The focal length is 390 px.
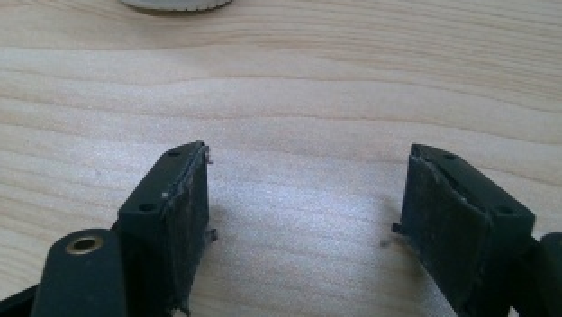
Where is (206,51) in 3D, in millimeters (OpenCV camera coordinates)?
(-27, -38, 139)

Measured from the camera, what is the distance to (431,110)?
128mm

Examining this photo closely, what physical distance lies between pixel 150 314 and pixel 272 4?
12.1 cm

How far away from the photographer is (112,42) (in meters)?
0.140

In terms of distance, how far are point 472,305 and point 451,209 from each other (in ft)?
0.055

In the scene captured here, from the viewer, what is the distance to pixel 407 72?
13.6cm

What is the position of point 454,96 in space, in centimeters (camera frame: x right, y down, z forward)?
(5.8, -2.1, 13.1)

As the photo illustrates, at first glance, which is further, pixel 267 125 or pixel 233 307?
pixel 267 125

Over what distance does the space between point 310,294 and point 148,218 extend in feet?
0.169

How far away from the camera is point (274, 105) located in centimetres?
12.7

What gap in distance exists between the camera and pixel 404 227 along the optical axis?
10.5 cm

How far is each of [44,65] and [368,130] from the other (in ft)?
0.369

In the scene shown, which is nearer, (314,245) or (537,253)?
(537,253)

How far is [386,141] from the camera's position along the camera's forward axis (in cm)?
12.2

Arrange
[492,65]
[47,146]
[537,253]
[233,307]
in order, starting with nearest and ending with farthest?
[537,253] → [233,307] → [47,146] → [492,65]

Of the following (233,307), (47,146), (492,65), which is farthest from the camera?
(492,65)

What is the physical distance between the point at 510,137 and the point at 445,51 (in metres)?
0.039

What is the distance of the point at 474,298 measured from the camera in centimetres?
6.7

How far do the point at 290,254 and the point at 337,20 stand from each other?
0.091 m

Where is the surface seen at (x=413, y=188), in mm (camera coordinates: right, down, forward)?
(30, 7, 89)

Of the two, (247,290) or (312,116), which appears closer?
(247,290)

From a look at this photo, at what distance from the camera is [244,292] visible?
3.88 inches

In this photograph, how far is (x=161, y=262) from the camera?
0.219 ft
